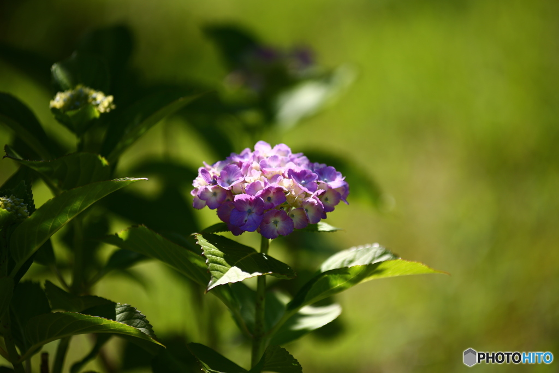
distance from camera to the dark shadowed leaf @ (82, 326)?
0.541 m
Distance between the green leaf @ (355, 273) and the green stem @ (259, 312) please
0.091 m
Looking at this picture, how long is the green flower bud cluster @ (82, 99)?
0.053 m
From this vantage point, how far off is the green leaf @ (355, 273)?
0.553 m
